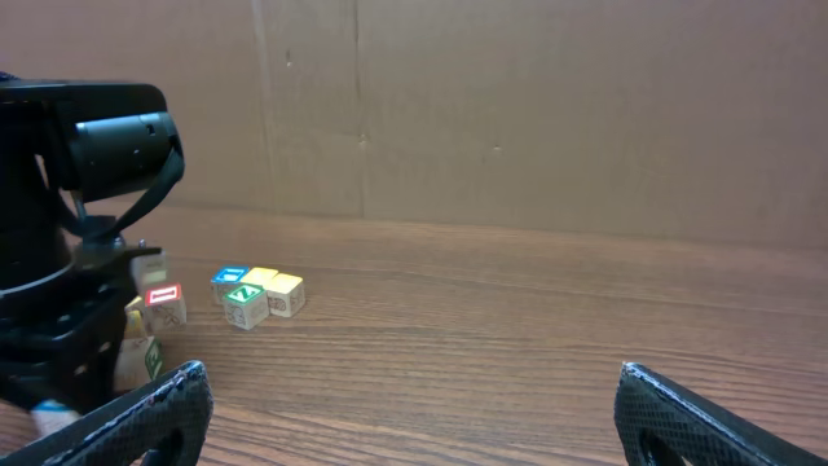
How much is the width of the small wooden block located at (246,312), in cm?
Approximately 3.8 cm
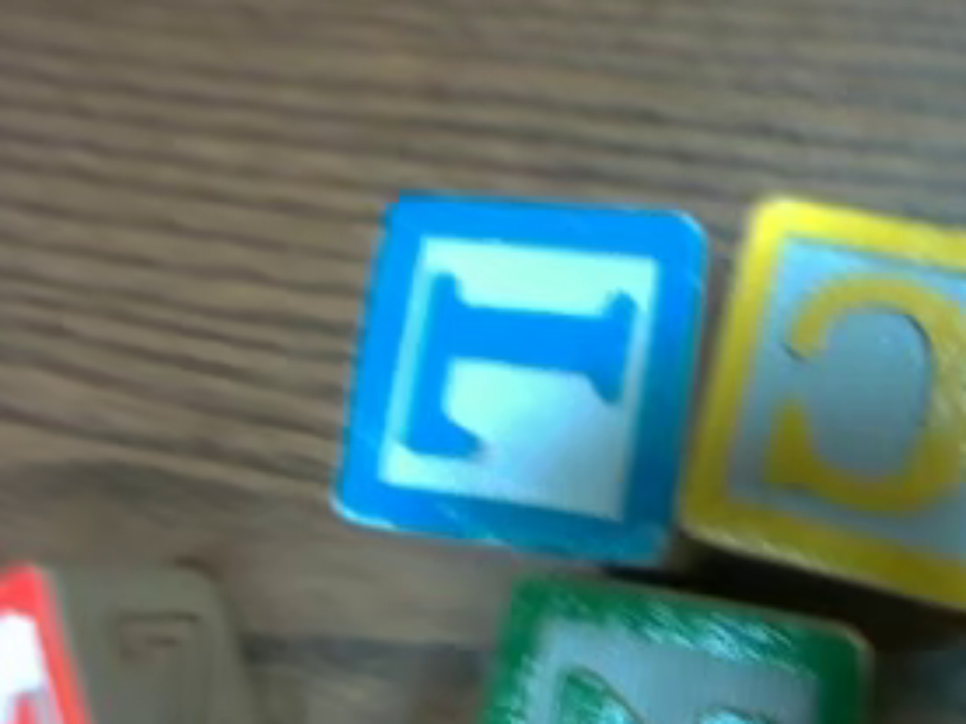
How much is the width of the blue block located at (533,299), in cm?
Approximately 3.0 cm
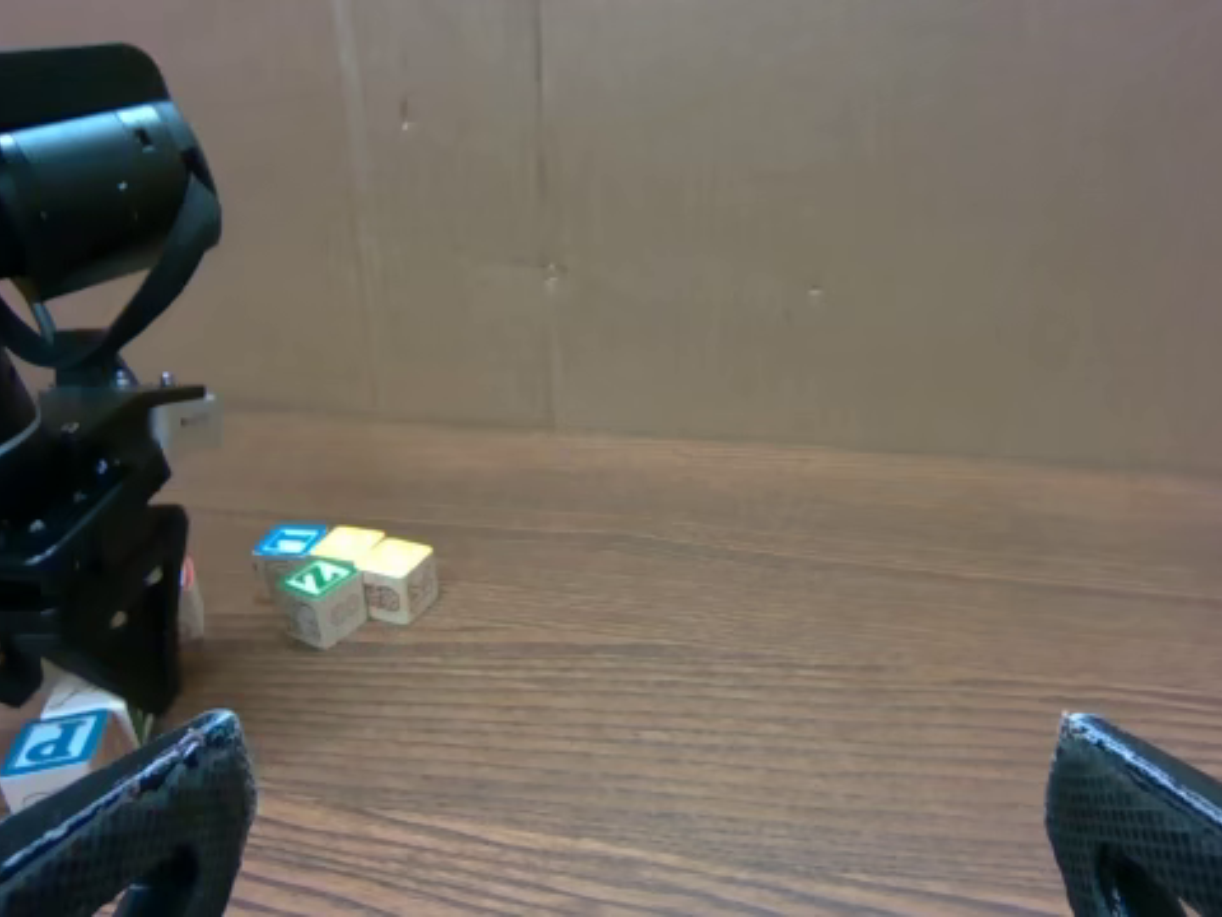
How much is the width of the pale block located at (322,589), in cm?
Approximately 3.7 cm
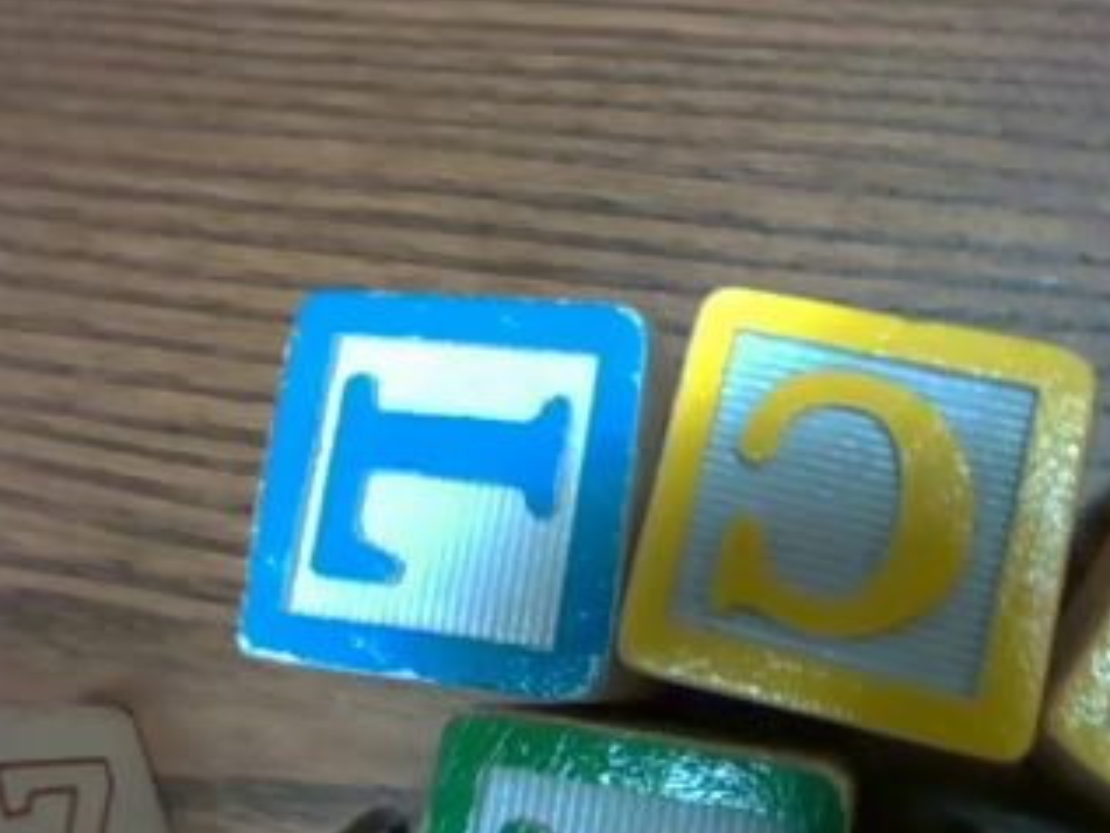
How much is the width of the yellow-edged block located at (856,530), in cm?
Approximately 2.9 cm
